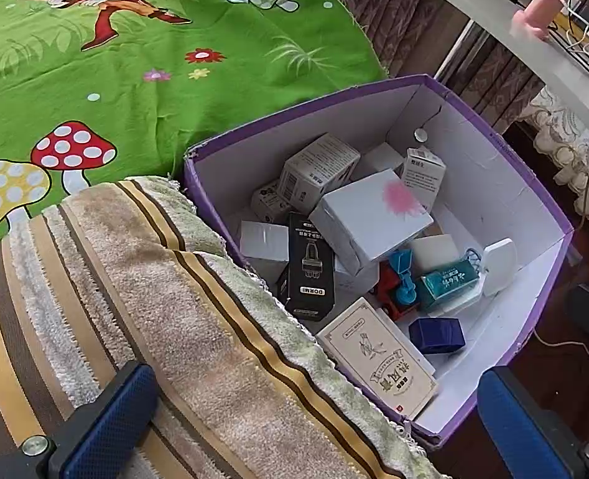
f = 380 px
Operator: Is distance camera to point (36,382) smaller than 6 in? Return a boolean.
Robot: True
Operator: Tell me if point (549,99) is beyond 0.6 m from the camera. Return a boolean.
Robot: True
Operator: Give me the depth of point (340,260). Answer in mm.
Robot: That's 314 mm.
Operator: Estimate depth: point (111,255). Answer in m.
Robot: Maybe 0.132 m.
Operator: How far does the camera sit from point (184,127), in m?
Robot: Point (184,127) sits about 0.253 m away.
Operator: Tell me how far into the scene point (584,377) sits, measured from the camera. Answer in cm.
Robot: It's roughly 95.8 cm from the lens.
